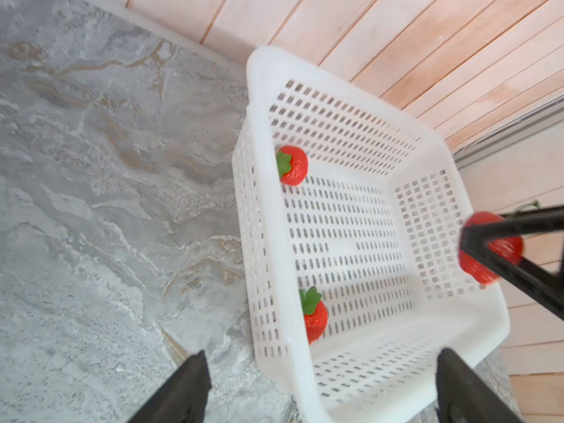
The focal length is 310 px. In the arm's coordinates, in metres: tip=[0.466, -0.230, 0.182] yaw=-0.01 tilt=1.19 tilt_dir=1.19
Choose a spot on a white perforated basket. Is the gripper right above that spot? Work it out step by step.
White perforated basket: pixel (358, 232)
Spot straight below the gripper: (151, 386)
Gap right in the picture ≈ 0.202 m
Gap up in the picture ≈ 0.165 m
Picture right, in the arm's axes = (cos(yaw), sin(yaw)) = (cos(-0.01), sin(-0.01)) = (1.000, -0.010)
Picture up, in the arm's axes = (-sin(yaw), cos(yaw)) = (0.010, 1.000)
Move = gap right · picture right + gap up · picture up = 0.202 · (1.000, -0.010) + 0.165 · (0.010, 1.000) = (0.204, 0.163) m
New position = tip + move = (0.466, -0.230) + (0.204, 0.163) = (0.670, -0.067) m
Length of the move = √(0.204² + 0.163²) = 0.261 m
Lined up (within 0.02 m)? 0.261 ≥ 0.02, so no
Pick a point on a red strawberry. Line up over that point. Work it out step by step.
Red strawberry: pixel (291, 160)
Spot straight below the gripper: (151, 386)
Gap right in the picture ≈ 0.066 m
Gap up in the picture ≈ 0.183 m
Picture right, in the arm's axes = (cos(yaw), sin(yaw)) = (cos(-0.01), sin(-0.01)) = (1.000, -0.010)
Picture up, in the arm's axes = (-sin(yaw), cos(yaw)) = (0.010, 1.000)
Move = gap right · picture right + gap up · picture up = 0.066 · (1.000, -0.010) + 0.183 · (0.010, 1.000) = (0.068, 0.182) m
New position = tip + move = (0.466, -0.230) + (0.068, 0.182) = (0.534, -0.048) m
Length of the move = √(0.068² + 0.182²) = 0.194 m
Already lined up (within 0.02 m)? 0.194 ≥ 0.02, so no
